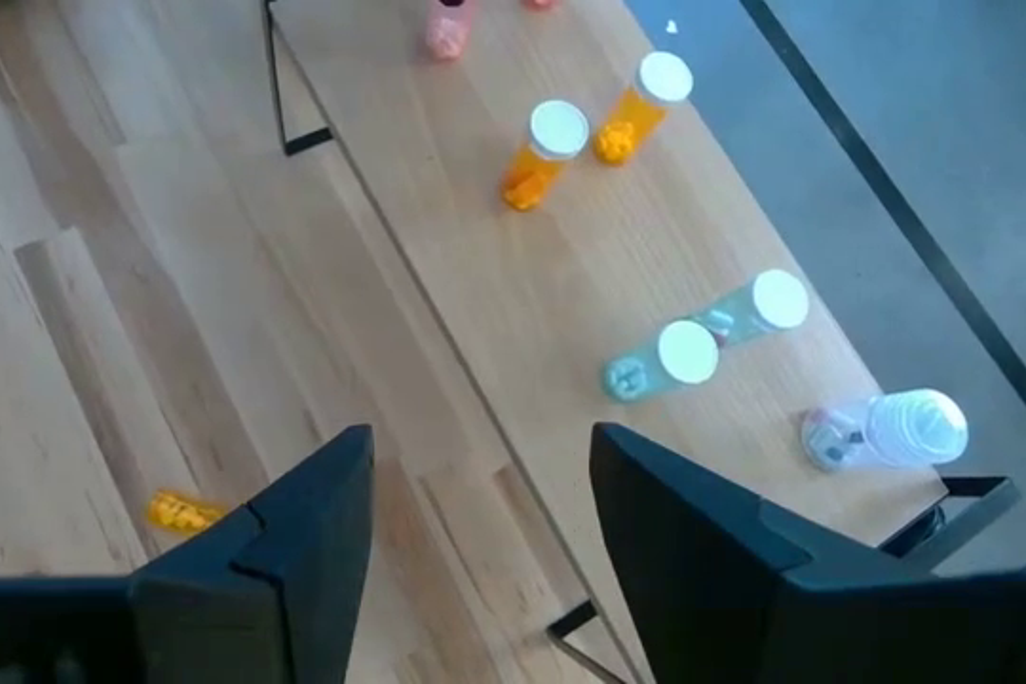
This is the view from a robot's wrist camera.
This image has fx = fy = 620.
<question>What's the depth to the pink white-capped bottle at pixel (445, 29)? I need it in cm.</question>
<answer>33</answer>
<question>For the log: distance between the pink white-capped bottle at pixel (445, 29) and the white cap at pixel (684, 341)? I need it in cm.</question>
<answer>21</answer>
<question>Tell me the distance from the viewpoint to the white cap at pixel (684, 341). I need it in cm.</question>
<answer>25</answer>
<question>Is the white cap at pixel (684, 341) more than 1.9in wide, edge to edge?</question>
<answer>No</answer>
